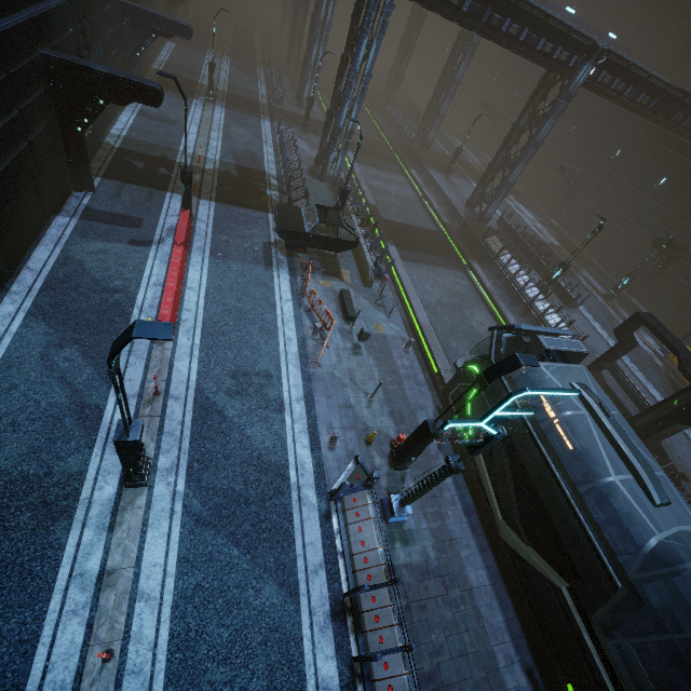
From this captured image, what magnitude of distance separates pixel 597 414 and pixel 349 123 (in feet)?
68.4

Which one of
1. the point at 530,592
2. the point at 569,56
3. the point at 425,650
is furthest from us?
the point at 569,56

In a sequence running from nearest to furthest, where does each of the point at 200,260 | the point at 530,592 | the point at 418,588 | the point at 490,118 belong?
the point at 418,588 → the point at 530,592 → the point at 200,260 → the point at 490,118

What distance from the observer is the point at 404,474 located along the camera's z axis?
11359 millimetres

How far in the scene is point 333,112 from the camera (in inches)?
910

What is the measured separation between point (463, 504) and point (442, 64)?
238 feet

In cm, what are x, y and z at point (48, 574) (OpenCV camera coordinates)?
(-617, 476, 716)

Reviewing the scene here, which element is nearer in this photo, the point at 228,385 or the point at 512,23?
the point at 228,385

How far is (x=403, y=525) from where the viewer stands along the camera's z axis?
33.7ft

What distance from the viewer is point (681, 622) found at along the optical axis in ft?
25.0

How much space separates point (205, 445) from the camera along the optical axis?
9.90 m

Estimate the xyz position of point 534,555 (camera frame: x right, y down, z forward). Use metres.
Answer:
(5.18, 5.74, 9.45)

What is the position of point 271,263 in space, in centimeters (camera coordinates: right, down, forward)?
(-349, -385, 1630)

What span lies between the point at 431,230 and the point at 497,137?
2937cm

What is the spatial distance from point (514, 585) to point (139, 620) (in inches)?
424

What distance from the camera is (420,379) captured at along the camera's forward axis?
14.5 meters

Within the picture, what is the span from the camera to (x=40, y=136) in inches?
475

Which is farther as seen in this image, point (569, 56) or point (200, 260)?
point (569, 56)

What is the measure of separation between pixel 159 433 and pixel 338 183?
20807 millimetres

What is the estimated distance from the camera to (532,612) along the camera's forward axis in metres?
10.0

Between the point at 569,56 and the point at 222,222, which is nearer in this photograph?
the point at 222,222

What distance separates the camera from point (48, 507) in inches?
309

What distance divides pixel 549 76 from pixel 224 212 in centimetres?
2412
